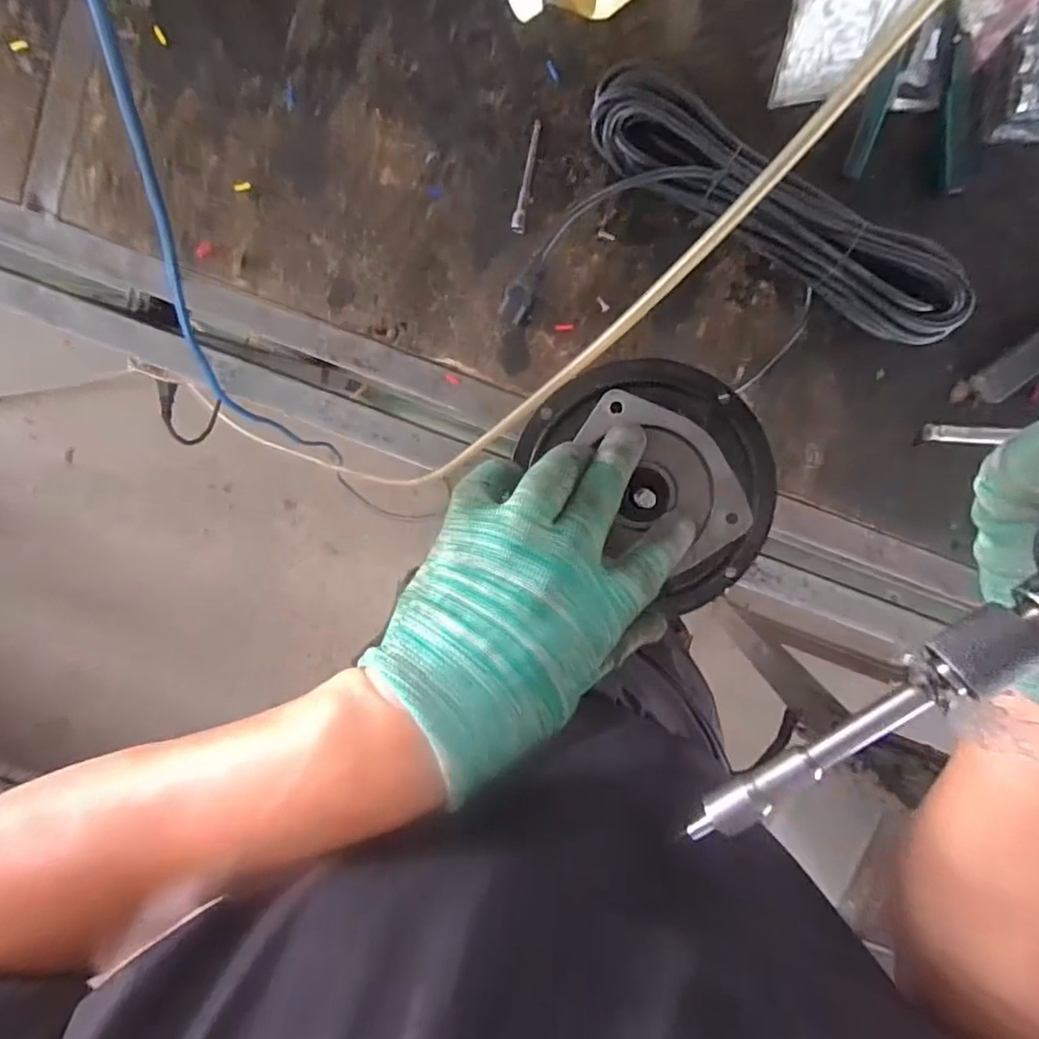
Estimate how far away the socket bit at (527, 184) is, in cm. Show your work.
Edge pixels: (538, 119), (515, 234)
Actual span ≈ 10.9 cm
Span in pixels = √((538 − 515)² + (234 − 119)²) = 117 px
Focal length ≈ 570 px
Distance = focal length × actual span ÷ span in pixels = 570 × 10.9 ÷ 117 = 53.1 cm
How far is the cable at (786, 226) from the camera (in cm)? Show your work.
Edge pixels: (508, 288), (974, 309)
Actual span ≈ 42.6 cm
Span in pixels = √((974 − 508)² + (309 − 288)²) = 466 px
Distance = focal length × actual span ÷ span in pixels = 570 × 42.6 ÷ 466 = 52.1 cm
